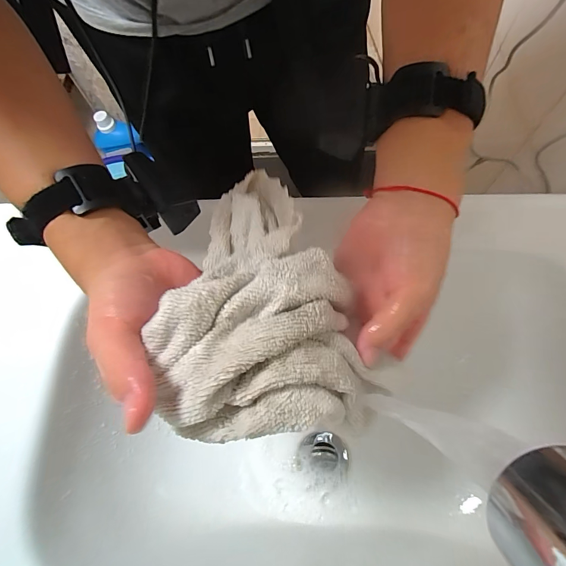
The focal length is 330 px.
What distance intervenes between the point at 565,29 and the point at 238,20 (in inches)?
20.28

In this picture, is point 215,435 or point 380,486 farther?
point 380,486

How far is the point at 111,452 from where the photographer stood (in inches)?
13.31

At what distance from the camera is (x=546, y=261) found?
356 millimetres

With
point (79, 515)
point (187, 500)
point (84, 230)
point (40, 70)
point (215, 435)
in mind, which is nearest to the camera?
point (215, 435)

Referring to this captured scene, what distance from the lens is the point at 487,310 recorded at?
1.288ft

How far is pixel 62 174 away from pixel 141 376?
15.4 cm

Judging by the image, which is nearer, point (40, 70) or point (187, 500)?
point (40, 70)

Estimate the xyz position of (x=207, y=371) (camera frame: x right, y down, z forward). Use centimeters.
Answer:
(-3.7, 4.4, 16.6)

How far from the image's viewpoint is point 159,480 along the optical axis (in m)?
0.357

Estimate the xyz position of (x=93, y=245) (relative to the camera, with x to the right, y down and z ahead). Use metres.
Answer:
(-0.120, -0.023, 0.211)

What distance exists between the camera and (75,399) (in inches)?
12.78

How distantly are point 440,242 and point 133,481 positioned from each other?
0.367m

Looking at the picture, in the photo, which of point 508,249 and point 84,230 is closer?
point 84,230

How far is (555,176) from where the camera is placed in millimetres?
528

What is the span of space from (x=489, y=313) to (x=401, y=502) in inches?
9.25

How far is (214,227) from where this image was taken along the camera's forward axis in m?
0.256

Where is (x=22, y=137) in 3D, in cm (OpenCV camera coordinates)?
(-16.8, -9.4, 21.6)

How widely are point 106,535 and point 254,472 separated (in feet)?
0.504

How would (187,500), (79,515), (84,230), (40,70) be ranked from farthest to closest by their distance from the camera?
(187,500) → (79,515) → (40,70) → (84,230)

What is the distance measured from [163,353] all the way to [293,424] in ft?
0.250

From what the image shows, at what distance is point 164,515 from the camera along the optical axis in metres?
0.349

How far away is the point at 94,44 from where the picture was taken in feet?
1.348
